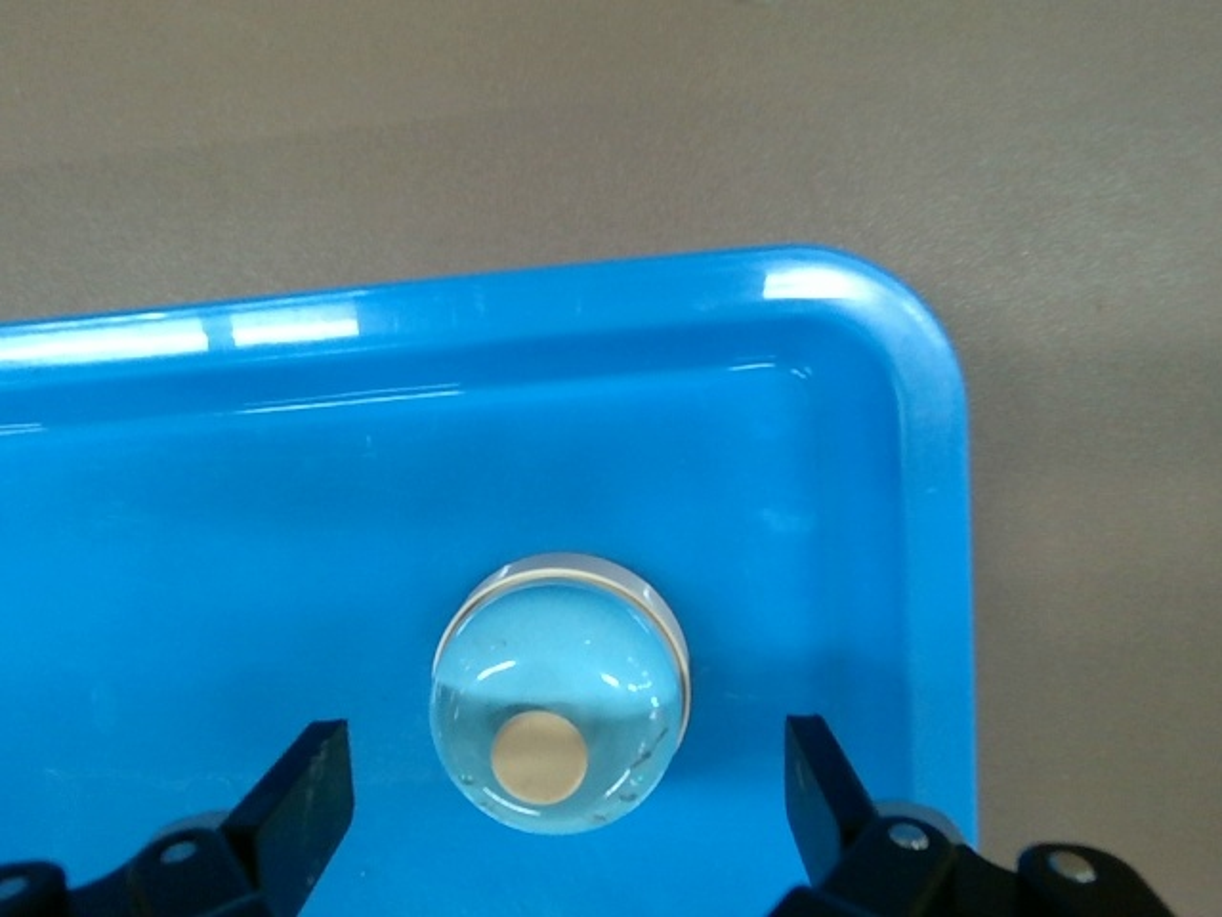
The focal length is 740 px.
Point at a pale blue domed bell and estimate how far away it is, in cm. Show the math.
Pixel: (558, 696)
Edges: (561, 553), (561, 833)
Span in the image = 833 − 553 = 280 px
Real span ≈ 6.3 cm
Depth = focal length × real span / span in the image = 740 × 6.3 / 280 = 16.6 cm
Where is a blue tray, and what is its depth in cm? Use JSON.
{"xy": [230, 495], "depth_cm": 19.2}
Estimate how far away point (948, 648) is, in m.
0.156
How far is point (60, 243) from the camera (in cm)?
18.7
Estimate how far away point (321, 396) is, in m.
0.185
